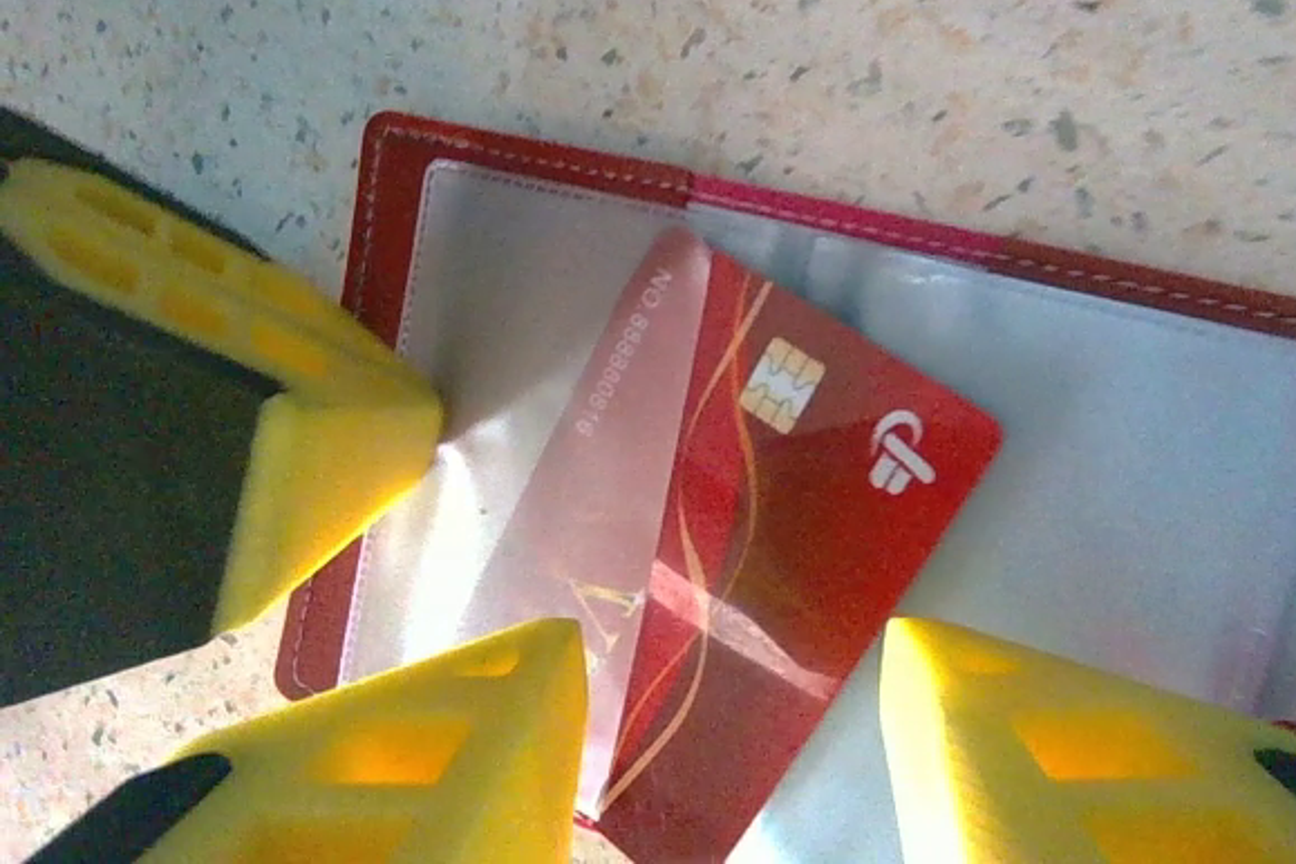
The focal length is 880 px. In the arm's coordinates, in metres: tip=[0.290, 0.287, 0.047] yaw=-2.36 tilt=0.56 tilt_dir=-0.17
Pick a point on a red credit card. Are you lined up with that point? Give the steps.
Red credit card: pixel (829, 462)
Where the gripper would land: (802, 587)
Gap right in the picture ≈ 0.003 m
Gap up in the picture ≈ 0.018 m
Picture right, in the arm's axes = (cos(yaw), sin(yaw)) = (cos(-2.36), sin(-2.36)) = (-0.710, -0.704)
Picture up, in the arm's axes = (-sin(yaw), cos(yaw)) = (0.704, -0.710)
Move = gap right × picture right + gap up × picture up = 0.003 × (-0.710, -0.704) + 0.018 × (0.704, -0.710) = (0.011, -0.015) m
New position = tip + move = (0.290, 0.287) + (0.011, -0.015) = (0.301, 0.272) m
Distance to move = √(0.011² + (-0.015)²) = 0.019 m
Lined up (within 0.02 m)? 0.019 < 0.02, so yes
